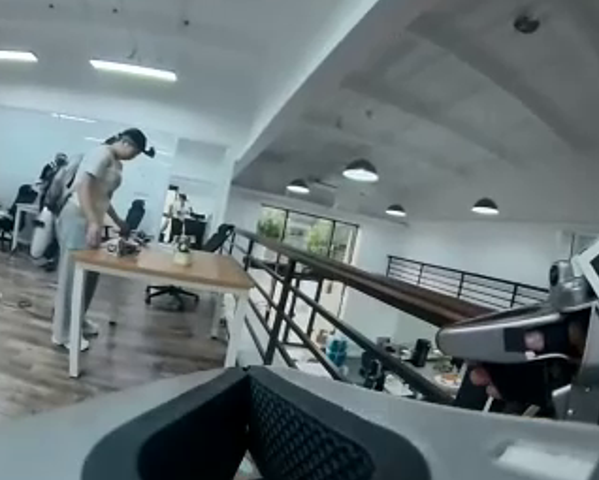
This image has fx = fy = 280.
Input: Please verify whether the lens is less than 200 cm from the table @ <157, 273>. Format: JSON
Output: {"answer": true}
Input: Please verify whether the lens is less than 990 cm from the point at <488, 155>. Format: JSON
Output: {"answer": true}
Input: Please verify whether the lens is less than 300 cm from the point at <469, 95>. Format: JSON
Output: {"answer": false}
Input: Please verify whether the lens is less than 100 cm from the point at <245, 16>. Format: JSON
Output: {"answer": false}
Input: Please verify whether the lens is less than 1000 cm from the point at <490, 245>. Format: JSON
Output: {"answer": true}
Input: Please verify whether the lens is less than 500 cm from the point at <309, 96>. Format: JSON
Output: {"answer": true}
